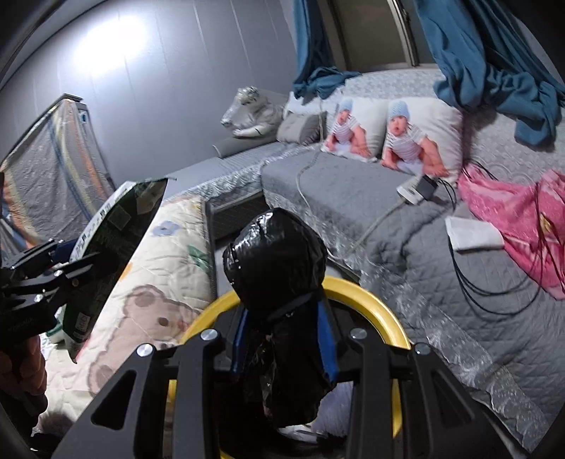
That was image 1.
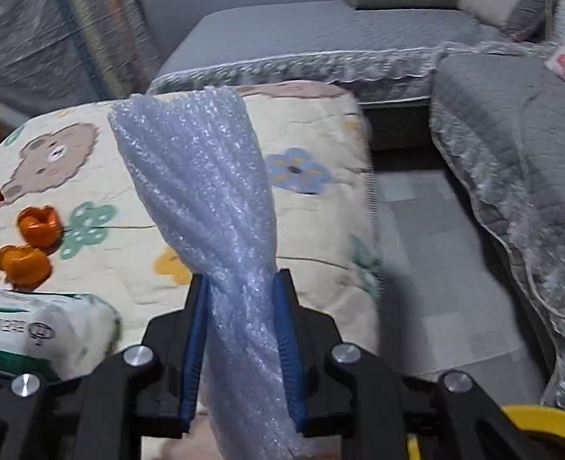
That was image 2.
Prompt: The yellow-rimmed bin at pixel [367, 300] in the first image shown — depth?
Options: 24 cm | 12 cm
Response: 24 cm

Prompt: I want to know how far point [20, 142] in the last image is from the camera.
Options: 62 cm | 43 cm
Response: 62 cm

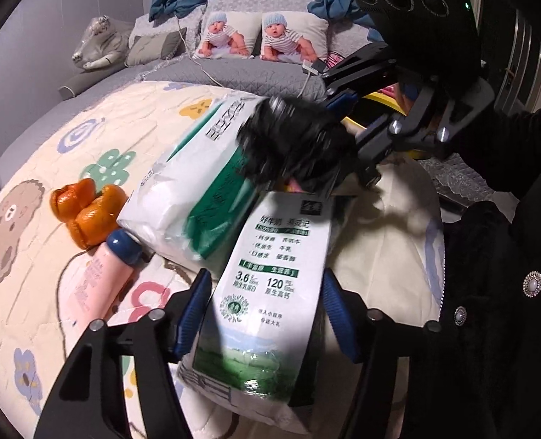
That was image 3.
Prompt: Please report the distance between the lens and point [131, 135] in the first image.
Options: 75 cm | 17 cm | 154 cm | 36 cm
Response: 154 cm

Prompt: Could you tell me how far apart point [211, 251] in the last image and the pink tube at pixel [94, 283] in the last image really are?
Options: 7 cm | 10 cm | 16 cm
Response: 10 cm

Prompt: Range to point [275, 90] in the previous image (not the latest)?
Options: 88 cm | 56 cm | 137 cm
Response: 56 cm

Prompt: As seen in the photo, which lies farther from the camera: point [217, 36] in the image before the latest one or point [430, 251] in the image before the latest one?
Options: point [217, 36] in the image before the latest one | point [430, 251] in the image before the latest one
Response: point [217, 36] in the image before the latest one

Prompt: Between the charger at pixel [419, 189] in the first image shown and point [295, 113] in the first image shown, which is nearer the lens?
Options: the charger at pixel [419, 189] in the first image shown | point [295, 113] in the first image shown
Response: the charger at pixel [419, 189] in the first image shown

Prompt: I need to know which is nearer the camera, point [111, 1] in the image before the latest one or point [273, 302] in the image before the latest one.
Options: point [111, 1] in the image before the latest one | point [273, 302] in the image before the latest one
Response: point [273, 302] in the image before the latest one

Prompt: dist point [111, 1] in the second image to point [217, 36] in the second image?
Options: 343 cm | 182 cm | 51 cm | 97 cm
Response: 51 cm

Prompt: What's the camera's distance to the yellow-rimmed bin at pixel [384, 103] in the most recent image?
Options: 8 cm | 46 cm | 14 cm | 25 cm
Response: 46 cm

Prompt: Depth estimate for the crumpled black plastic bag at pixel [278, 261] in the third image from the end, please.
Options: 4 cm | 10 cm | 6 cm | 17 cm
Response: 10 cm

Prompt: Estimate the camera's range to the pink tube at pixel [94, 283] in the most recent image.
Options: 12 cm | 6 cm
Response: 12 cm

